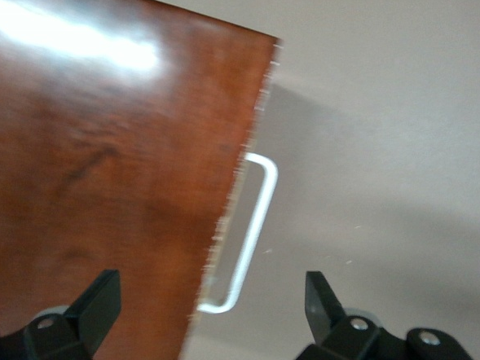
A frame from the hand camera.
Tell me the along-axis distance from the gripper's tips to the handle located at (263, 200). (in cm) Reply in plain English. The forward offset of the handle located at (263, 200) from the gripper's fingertips along the gripper's pointing direction is 29.4 cm.
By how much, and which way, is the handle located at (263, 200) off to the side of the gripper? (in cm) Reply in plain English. For the fingers to line up with the handle located at (263, 200), the hand should shift 5.5 cm right.
